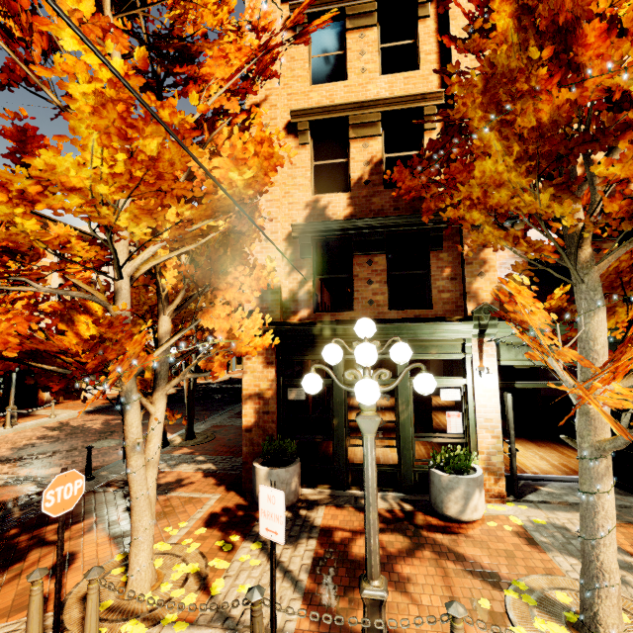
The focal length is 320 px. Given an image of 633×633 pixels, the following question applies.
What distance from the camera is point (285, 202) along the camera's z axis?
8.15m

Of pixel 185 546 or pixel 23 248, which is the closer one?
pixel 23 248

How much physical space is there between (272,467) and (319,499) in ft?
4.31

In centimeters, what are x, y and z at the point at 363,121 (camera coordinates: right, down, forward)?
(117, -486, 788)

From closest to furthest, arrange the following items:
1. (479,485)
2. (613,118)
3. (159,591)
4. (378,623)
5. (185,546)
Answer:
(613,118), (378,623), (159,591), (185,546), (479,485)

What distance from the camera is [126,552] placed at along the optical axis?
5.35 meters

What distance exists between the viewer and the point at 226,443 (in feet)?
37.0

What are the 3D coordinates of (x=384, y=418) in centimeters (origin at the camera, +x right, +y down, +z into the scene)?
(306, 462, 1430)

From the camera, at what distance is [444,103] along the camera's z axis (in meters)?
7.55

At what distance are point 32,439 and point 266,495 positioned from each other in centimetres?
1474

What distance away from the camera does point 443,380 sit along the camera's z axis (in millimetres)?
7172

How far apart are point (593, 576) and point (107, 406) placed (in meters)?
21.9

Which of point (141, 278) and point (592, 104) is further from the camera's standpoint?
point (141, 278)

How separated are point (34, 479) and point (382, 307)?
34.6ft

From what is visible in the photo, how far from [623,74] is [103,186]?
4662 mm

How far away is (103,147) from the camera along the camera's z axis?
2408mm

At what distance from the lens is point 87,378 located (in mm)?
3658

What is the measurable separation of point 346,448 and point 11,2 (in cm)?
813

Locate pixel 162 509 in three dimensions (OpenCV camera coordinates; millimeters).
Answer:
(-3271, 4112, 6730)

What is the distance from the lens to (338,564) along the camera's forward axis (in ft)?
16.3

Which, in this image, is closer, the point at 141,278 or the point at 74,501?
the point at 74,501

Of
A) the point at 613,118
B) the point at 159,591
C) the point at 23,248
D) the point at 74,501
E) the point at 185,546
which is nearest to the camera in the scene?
the point at 613,118

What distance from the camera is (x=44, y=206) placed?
8.68 feet
